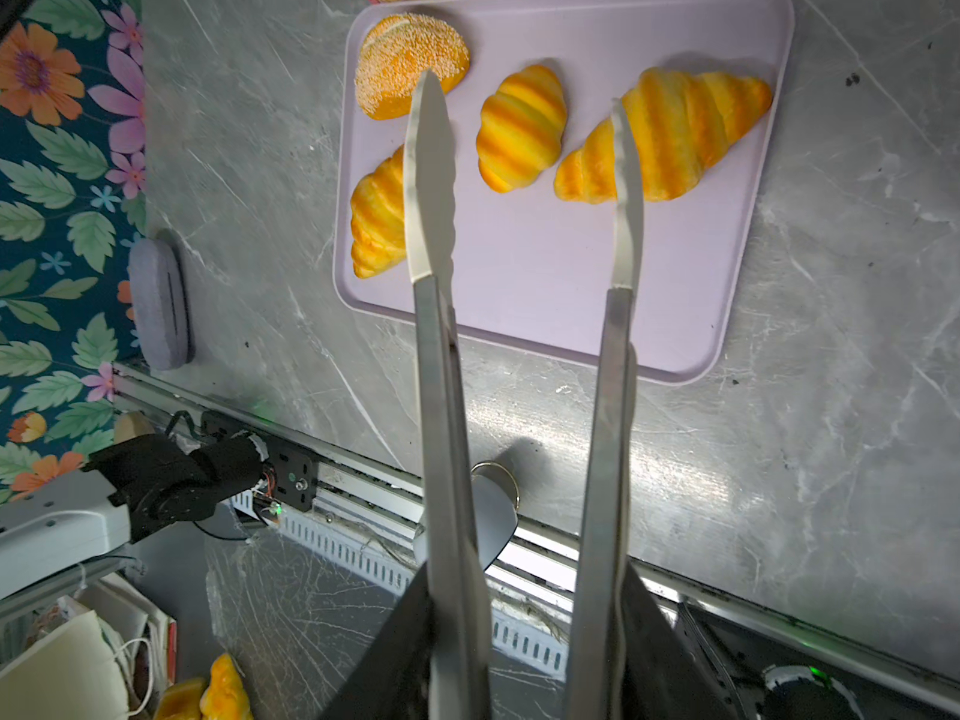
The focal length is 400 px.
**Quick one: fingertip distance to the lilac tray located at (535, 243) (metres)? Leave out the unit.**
0.29

